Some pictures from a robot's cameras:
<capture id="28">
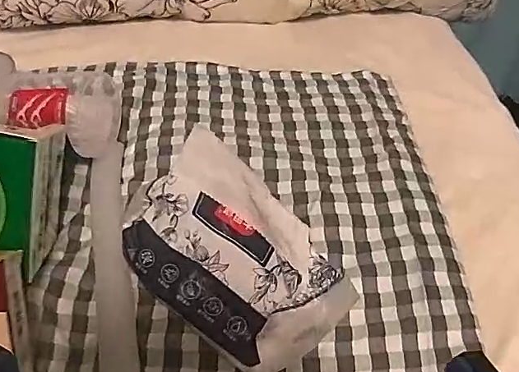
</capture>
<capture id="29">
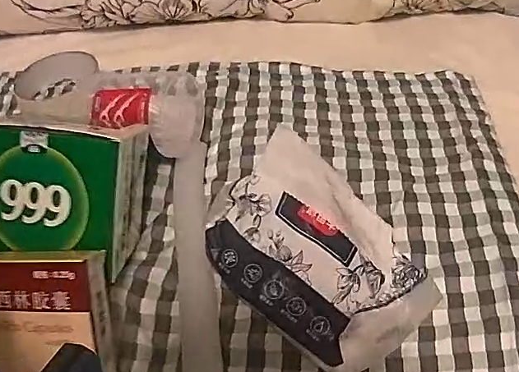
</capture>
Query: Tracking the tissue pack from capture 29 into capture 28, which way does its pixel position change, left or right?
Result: left
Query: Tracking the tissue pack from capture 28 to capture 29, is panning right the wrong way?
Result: no
